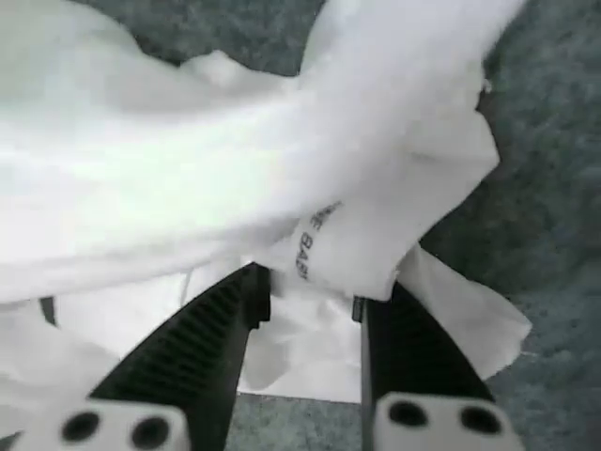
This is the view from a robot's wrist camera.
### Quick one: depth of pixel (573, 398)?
166 mm.

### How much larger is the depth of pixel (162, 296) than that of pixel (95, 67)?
30 mm.

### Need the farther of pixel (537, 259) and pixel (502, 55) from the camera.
Pixel (537, 259).

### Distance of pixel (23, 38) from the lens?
106 mm.

